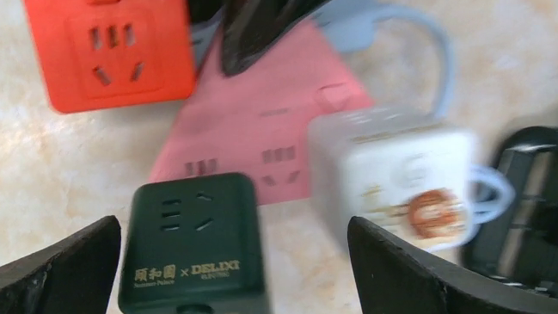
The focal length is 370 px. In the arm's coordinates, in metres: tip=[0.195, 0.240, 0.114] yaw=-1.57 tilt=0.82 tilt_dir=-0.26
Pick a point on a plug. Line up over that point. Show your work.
Plug: pixel (193, 294)
Going straight down, the gripper lands at: (232, 220)
Gap right in the image ≈ -0.018 m
Gap up in the image ≈ -0.024 m
Image right, in the arm's axes = (cos(yaw), sin(yaw)) = (cos(-1.57), sin(-1.57)) = (0.001, -1.000)
Image up, in the arm's axes = (-sin(yaw), cos(yaw)) = (1.000, 0.001)
Move = gap right × image right + gap up × image up = -0.018 × (0.001, -1.000) + (-0.024) × (1.000, 0.001) = (-0.024, 0.018) m
Goal = tip + move = (0.195, 0.240) + (-0.024, 0.018) = (0.171, 0.258) m
Length of the move = √((-0.024)² + 0.018²) = 0.030 m
Lined up before moving (within 0.02 m)? 0.030 ≥ 0.02, so no
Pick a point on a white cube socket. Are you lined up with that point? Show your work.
White cube socket: pixel (390, 157)
Going straight down, the gripper lands at: (232, 220)
Gap right in the image ≈ 0.057 m
Gap up in the image ≈ 0.027 m
Image right, in the arm's axes = (cos(yaw), sin(yaw)) = (cos(-1.57), sin(-1.57)) = (0.001, -1.000)
Image up, in the arm's axes = (-sin(yaw), cos(yaw)) = (1.000, 0.001)
Move = gap right × image right + gap up × image up = 0.057 × (0.001, -1.000) + 0.027 × (1.000, 0.001) = (0.027, -0.057) m
Goal = tip + move = (0.195, 0.240) + (0.027, -0.057) = (0.222, 0.183) m
Length of the move = √(0.027² + (-0.057)²) = 0.063 m
Lined up (within 0.02 m)? 0.063 ≥ 0.02, so no
